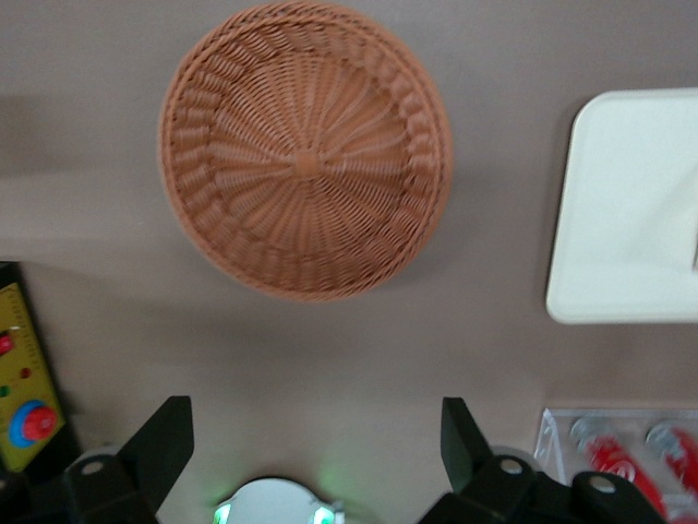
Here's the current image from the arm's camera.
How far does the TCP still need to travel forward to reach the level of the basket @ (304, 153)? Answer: 31.9 cm
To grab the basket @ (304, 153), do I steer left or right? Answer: Left
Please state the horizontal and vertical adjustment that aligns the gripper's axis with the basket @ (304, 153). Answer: Left by 3.7 cm, up by 12.5 cm
